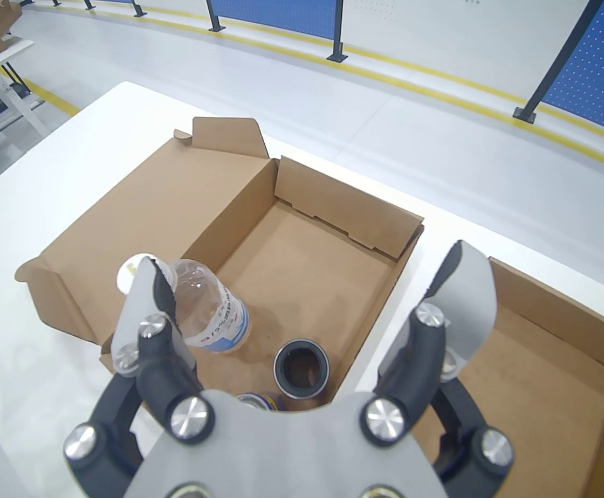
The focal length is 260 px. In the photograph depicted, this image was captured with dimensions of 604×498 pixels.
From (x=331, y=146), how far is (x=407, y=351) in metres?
1.736

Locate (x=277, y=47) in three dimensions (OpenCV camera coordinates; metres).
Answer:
(-0.223, -1.890, 2.321)

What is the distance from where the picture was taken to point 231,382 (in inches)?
11.47

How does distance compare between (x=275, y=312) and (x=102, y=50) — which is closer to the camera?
(x=275, y=312)

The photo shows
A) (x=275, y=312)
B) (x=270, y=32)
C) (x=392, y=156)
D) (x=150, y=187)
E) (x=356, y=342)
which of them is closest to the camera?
(x=356, y=342)

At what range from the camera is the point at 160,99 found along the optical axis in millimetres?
559

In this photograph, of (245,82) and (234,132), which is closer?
(234,132)

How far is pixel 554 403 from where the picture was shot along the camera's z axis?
26.3cm

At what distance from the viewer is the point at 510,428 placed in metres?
0.257

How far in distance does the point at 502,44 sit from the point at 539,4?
10.39 inches

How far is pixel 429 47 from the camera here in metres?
1.756

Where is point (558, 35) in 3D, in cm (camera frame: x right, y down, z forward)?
(144.6, -119.5, 130.0)

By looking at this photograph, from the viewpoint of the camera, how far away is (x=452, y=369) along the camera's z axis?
0.084 meters

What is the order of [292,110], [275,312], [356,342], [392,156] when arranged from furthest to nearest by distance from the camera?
[292,110] → [392,156] → [275,312] → [356,342]

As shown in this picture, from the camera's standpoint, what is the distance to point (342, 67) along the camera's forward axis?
2069mm

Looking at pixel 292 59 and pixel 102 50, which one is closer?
pixel 292 59

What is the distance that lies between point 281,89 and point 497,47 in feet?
4.815

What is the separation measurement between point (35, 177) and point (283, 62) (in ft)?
7.596

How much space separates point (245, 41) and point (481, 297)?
3.209m

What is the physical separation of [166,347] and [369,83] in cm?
236.2

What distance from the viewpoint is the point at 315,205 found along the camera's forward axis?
364 millimetres

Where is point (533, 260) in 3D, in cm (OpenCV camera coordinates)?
(30.8, 1.6, 34.0)

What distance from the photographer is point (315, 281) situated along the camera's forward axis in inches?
13.48
